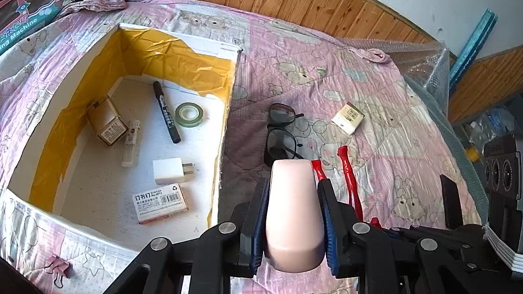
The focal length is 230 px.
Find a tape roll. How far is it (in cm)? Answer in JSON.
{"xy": [189, 114], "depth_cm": 35.6}
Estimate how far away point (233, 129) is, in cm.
38.1
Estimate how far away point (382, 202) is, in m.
0.402
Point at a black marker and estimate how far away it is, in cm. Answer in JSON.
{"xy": [173, 131], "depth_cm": 31.4}
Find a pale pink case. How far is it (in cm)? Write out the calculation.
Position in the image: (294, 214)
Edge pixels: (266, 216), (322, 216)
Size in the image = 322 - 266 = 56 px
True size ≈ 2.2 cm
Distance = focal length × true size / size in the image = 230 × 2.2 / 56 = 9.0 cm
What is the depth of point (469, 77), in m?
1.100
